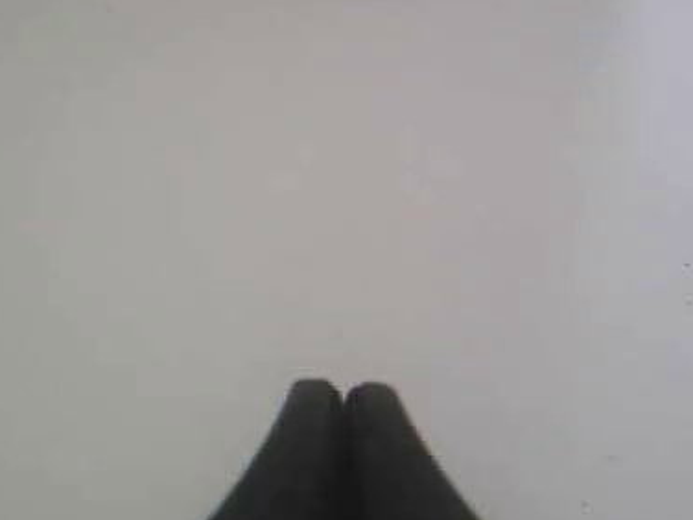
In terms of distance from the camera, does point 161,52 exceed point 458,410? (Y/N) Answer: Y
Point 183,229 and point 577,493: which of them is farther from the lens? Answer: point 183,229
How much distance separates the camera from point 52,484? Answer: 31.2 cm
Estimate the camera's range to point 107,426. Answer: 33.1 cm
Tell me the distance from the viewpoint to point 432,299. Answer: 38.0 cm
